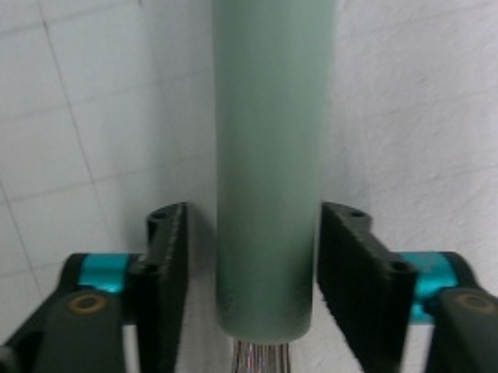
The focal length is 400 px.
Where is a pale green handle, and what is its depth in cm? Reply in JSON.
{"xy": [274, 32], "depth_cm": 6.8}
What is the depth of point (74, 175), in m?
0.10
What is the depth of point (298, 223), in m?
0.08
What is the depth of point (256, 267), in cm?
7.7
